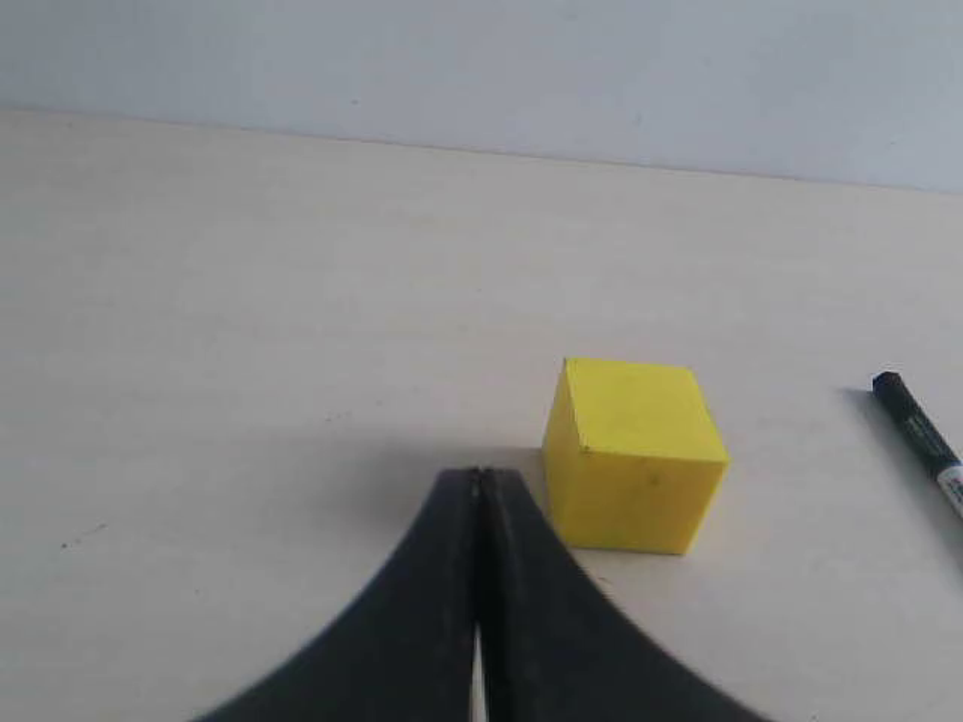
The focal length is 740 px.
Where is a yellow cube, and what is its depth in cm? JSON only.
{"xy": [632, 453], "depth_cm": 29.4}
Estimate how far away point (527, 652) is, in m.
0.069
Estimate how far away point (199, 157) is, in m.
0.613
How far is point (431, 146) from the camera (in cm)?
67.9
